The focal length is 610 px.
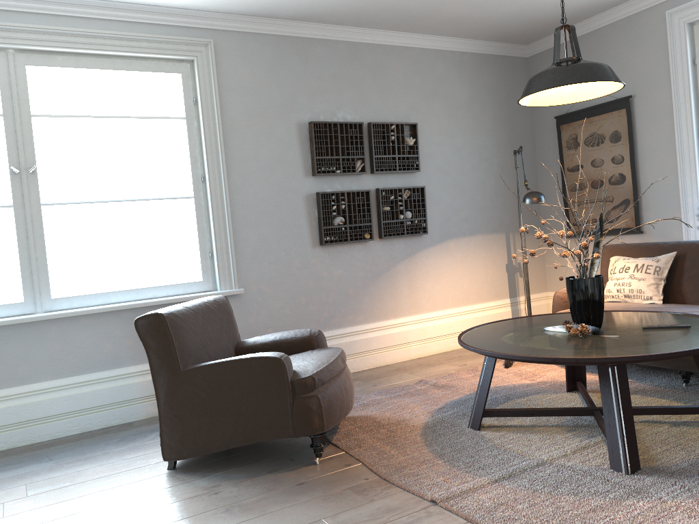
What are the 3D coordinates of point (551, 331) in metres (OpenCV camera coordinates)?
(1.03, 0.38, 3.09)

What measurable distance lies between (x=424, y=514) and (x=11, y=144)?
3.24m

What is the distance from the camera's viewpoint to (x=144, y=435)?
11.9 ft

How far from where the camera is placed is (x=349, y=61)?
4899mm

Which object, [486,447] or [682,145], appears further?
[682,145]

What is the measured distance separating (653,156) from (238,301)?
348 cm

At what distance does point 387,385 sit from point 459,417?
98 centimetres

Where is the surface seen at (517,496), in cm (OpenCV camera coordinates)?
(65, 92, 233)

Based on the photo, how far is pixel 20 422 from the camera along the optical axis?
366 centimetres

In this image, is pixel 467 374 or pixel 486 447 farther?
pixel 467 374

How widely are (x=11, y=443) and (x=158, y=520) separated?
5.66ft

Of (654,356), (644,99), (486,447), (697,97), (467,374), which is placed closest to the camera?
(654,356)

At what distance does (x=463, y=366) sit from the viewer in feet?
15.2

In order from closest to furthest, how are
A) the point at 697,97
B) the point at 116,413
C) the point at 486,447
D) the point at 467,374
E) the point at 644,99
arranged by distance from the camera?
the point at 486,447 → the point at 116,413 → the point at 467,374 → the point at 697,97 → the point at 644,99

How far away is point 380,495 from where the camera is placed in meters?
2.48

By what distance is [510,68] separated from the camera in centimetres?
577

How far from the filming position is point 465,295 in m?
5.45

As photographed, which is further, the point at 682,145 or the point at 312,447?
the point at 682,145

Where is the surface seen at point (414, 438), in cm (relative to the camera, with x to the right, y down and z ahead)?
(33, 92, 309)

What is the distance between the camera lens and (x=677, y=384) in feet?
11.8

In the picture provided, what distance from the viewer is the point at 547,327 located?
3242 mm

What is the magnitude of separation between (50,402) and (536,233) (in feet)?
10.0

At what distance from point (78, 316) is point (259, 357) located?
166cm
